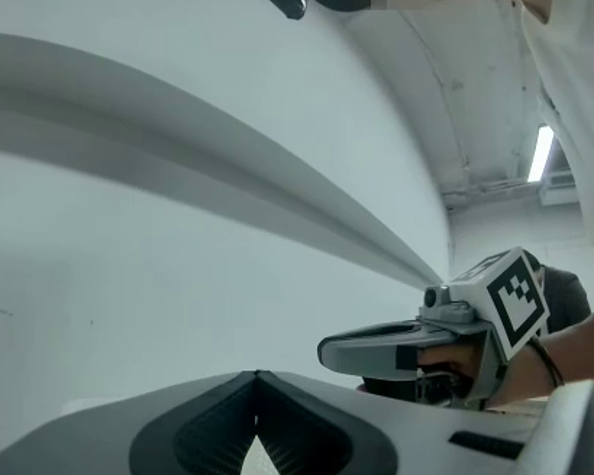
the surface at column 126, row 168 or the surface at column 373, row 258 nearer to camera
surface at column 126, row 168
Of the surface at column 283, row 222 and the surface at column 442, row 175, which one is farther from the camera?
surface at column 442, row 175
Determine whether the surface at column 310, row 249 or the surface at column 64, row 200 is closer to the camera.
surface at column 64, row 200
